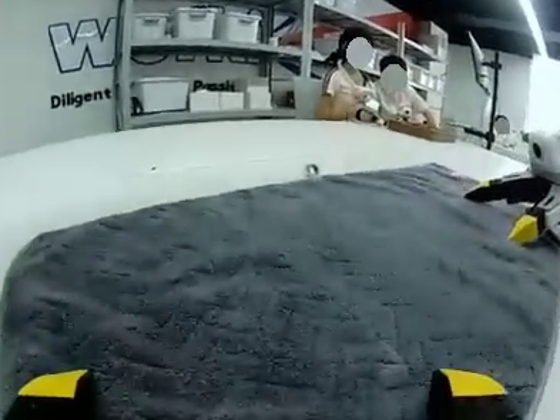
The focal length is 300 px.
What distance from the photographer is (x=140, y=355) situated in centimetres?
11.5

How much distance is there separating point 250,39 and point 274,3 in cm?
83.9

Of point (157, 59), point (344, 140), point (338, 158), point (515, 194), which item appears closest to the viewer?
point (515, 194)

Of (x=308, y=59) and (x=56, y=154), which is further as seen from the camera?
(x=308, y=59)

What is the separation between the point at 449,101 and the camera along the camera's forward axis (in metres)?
4.859

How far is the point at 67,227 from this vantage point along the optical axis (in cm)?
22.3

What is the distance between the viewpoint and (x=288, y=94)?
2.973 m

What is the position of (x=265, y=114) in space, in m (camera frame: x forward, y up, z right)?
(2.574, 0.846, -0.117)

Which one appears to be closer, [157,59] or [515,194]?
[515,194]

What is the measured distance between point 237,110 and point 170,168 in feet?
7.208

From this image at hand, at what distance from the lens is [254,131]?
0.816 metres

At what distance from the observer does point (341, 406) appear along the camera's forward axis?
102 mm

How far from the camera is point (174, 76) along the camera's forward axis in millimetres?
2426

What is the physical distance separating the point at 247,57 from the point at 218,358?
3129 millimetres

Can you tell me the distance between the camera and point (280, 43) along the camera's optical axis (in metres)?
2.713

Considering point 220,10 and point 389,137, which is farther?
point 220,10

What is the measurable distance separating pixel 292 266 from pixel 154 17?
2312 millimetres

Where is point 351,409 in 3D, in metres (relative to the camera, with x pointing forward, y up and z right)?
(0.100, -0.080, 0.031)

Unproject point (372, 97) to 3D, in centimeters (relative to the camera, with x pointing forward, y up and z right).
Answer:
(159.0, 65.1, 53.2)

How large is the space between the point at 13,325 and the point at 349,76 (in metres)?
1.822

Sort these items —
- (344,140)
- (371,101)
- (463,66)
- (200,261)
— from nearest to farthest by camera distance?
(200,261) → (344,140) → (371,101) → (463,66)

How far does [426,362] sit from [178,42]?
2.229 metres

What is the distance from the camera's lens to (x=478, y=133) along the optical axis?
1787 millimetres
